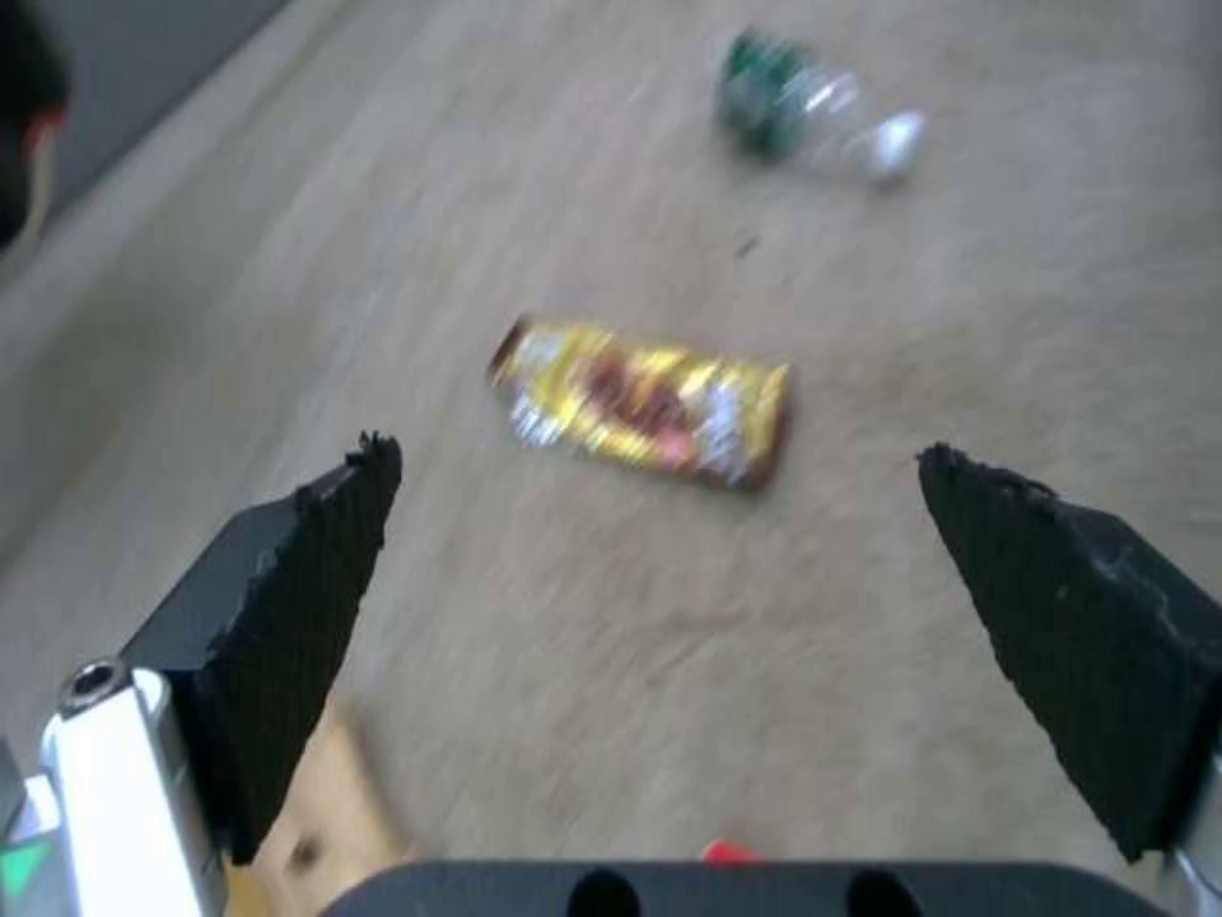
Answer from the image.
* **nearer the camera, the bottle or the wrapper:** the wrapper
